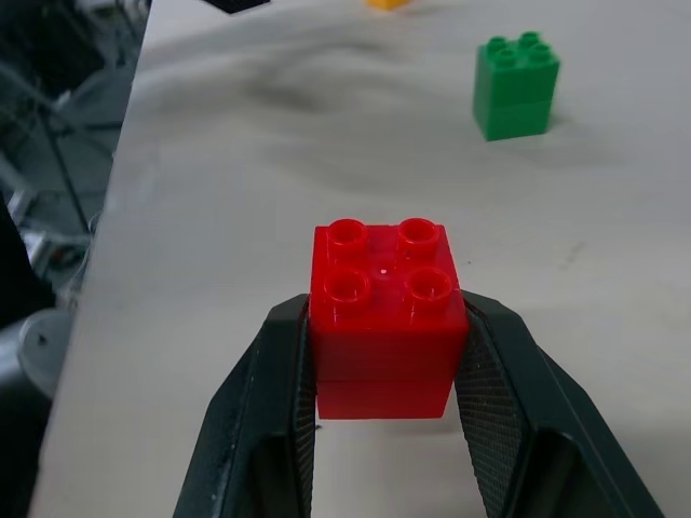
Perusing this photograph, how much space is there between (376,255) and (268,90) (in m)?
0.230

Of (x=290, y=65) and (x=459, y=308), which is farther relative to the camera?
(x=290, y=65)

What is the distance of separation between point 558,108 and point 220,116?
0.642ft

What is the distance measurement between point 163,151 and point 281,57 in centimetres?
12.4

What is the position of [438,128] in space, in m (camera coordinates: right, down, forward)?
(0.051, -0.068, 0.223)

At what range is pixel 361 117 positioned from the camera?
0.793 feet

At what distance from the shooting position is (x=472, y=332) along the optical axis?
77 mm

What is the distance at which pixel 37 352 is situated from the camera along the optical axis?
0.292 metres

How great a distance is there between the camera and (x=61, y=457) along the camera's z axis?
13.5 cm

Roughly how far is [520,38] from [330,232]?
0.563 feet

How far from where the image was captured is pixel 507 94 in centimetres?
19.7

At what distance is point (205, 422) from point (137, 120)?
27.9 centimetres

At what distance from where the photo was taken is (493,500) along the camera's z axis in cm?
7.0

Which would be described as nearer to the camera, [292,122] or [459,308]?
[459,308]

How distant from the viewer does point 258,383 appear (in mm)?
65

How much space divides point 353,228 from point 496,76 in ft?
0.470

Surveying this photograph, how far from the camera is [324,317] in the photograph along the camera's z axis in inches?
3.09

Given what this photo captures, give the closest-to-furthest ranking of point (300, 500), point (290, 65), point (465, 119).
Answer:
point (300, 500) → point (465, 119) → point (290, 65)

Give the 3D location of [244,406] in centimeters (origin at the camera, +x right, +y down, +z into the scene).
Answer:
(-1.4, 2.2, 6.2)

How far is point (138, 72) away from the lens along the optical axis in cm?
34.6

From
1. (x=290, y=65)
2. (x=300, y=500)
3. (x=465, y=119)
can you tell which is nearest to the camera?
(x=300, y=500)

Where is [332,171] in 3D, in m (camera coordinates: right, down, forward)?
(-0.004, -0.043, 0.211)

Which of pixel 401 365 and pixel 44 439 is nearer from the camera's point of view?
pixel 401 365
